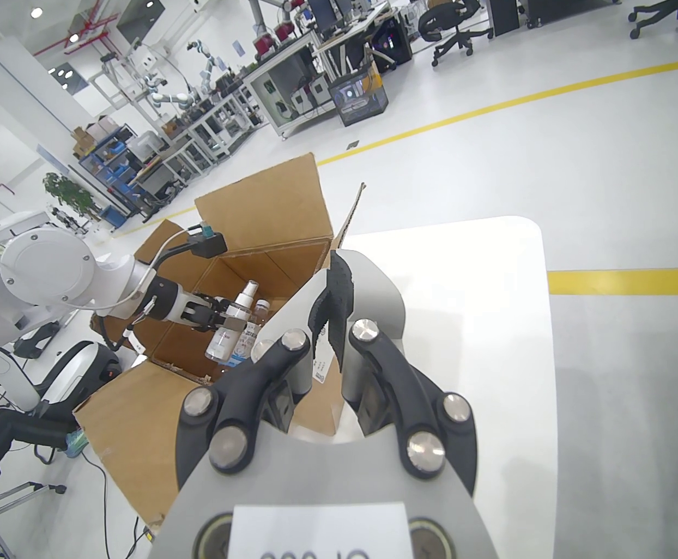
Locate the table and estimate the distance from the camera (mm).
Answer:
(485,319), 372 mm

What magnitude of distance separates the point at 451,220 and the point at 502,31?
9.212 ft

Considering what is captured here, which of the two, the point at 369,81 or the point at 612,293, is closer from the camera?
the point at 612,293

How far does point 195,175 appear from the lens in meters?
4.390

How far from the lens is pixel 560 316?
0.859 m

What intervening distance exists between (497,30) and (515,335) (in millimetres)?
3736

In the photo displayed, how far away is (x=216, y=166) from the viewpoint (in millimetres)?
4307

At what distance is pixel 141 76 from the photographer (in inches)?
148.40

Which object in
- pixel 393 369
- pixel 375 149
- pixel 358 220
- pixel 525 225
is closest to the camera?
pixel 393 369

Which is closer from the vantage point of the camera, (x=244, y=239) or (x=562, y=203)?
(x=244, y=239)

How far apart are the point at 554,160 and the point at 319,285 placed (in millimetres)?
1714

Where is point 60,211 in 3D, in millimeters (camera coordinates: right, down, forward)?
(-4916, -1186, 4178)

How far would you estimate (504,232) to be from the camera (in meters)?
0.435

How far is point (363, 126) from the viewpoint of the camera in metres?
2.670

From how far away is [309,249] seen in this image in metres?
0.413

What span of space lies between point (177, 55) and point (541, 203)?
6.147m

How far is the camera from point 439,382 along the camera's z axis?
1.160ft

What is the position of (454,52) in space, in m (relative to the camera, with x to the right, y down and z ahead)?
(1.347, -2.659, 2.812)
